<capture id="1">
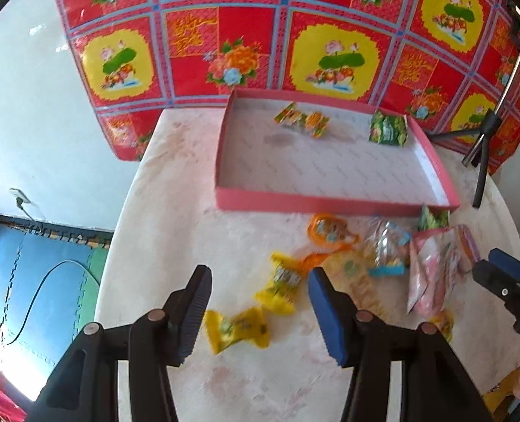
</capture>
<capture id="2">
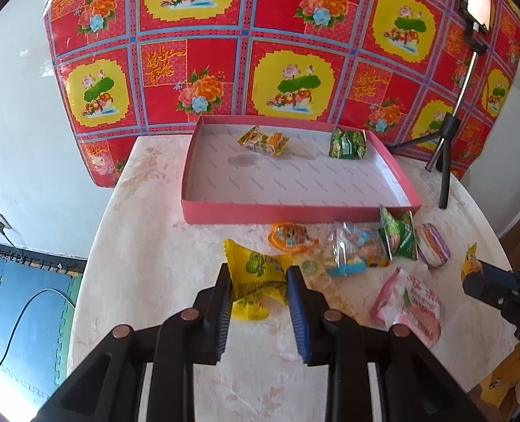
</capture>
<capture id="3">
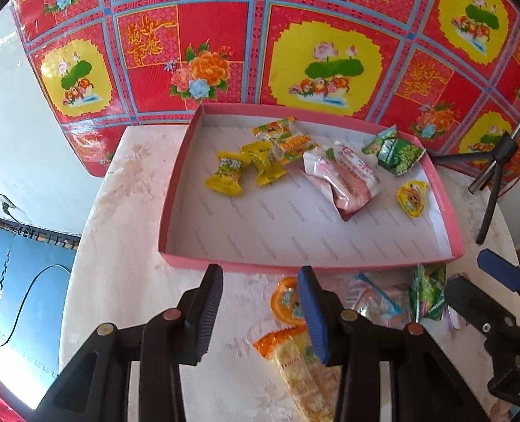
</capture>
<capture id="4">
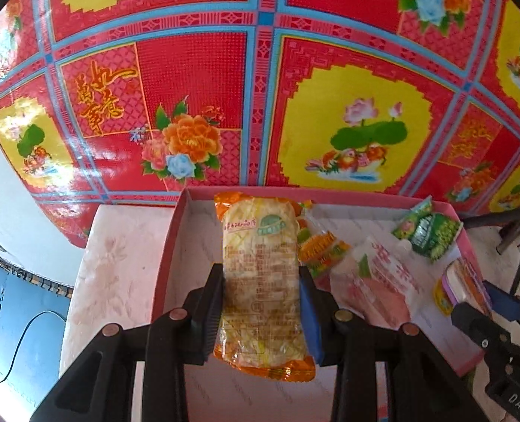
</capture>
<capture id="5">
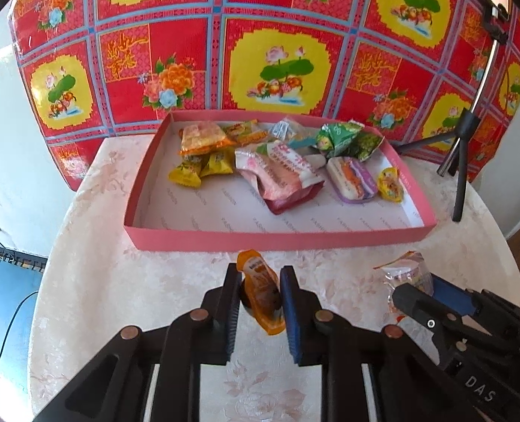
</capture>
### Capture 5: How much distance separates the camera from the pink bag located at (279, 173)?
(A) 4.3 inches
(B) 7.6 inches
(B)

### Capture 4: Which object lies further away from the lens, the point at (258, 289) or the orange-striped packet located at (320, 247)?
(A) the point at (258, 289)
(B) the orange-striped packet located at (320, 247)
(B)

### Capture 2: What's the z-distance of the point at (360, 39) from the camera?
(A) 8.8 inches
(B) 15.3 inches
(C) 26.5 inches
(A)

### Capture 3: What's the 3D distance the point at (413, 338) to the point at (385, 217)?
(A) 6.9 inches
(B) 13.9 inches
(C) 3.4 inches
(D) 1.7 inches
(A)

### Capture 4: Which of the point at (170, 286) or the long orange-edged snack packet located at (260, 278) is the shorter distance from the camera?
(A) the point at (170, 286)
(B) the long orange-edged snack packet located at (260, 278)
(B)

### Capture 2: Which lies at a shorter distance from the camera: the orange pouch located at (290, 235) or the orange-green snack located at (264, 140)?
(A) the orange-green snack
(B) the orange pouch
(B)

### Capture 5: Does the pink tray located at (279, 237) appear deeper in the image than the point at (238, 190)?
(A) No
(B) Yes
(A)

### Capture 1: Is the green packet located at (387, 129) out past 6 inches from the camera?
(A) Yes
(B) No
(A)

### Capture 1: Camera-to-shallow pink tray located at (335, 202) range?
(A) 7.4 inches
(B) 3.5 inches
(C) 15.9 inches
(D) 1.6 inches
(A)

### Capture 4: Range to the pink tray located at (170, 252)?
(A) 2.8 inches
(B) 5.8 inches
(B)

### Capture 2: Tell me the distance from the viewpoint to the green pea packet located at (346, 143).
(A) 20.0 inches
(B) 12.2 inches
(B)

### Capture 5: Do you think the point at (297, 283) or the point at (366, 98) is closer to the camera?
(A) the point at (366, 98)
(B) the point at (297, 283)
(B)

